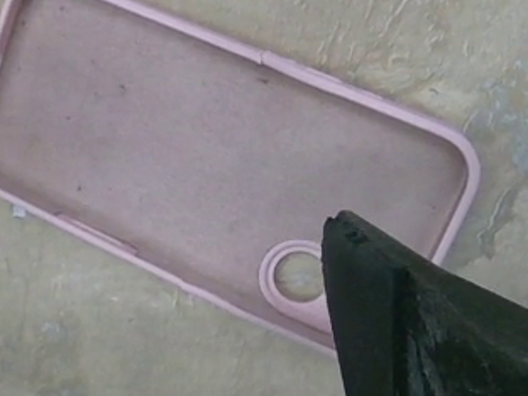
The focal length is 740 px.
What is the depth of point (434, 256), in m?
0.21
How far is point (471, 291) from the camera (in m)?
0.10
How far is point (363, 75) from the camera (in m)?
0.21
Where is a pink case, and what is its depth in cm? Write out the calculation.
Location: (180, 144)
Edge pixels: (166, 279), (259, 51)
Size in the image = √((259 − 166)² + (279 − 51)²) = 246 px
True size ≈ 8.0 cm
Distance = focal length × true size / size in the image = 740 × 8.0 / 246 = 24.1 cm
